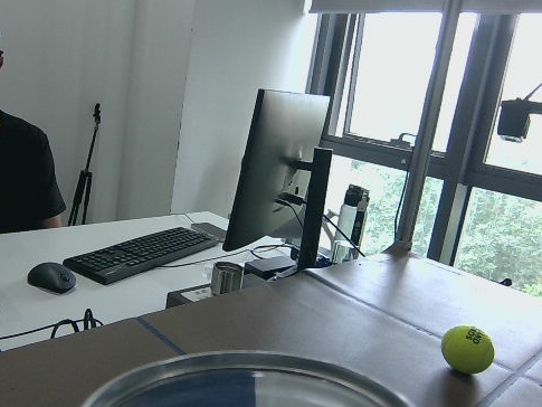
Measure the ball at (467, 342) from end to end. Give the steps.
Physical size: about 6.3 cm
Edges: (467, 325), (467, 372)
Apparent size = 372 - 325 = 47 px
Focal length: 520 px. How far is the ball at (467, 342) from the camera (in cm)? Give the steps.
Depth = focal length * physical size / apparent size = 520 * 6.3 / 47 = 69.7 cm
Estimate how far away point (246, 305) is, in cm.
85.7
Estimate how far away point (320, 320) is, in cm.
83.6
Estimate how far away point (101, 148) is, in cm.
268.8
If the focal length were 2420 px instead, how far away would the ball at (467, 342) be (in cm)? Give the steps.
Depth = focal length * physical size / apparent size = 2420 * 6.3 / 47 = 324.4 cm
